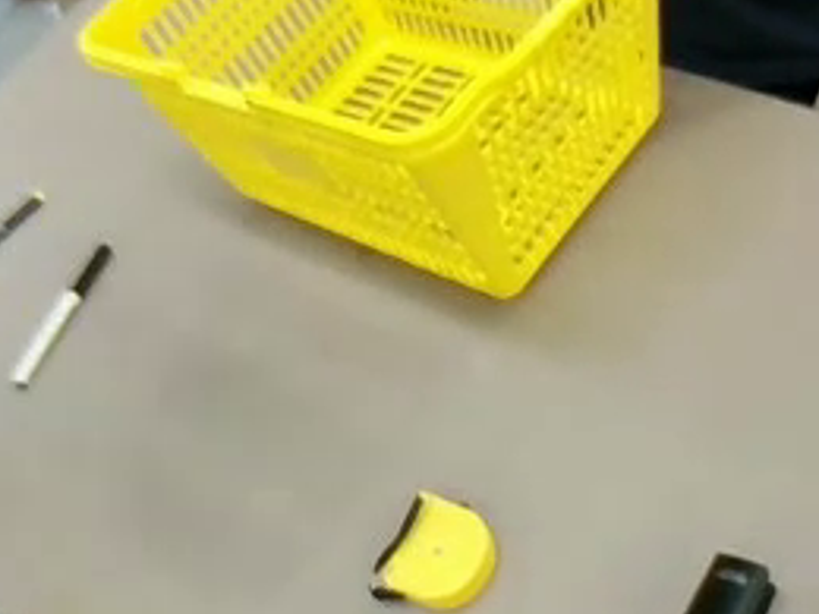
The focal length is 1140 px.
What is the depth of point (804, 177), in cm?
72.4
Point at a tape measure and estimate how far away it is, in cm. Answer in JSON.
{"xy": [442, 555], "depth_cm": 62.5}
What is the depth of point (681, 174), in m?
0.753
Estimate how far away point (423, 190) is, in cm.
61.7
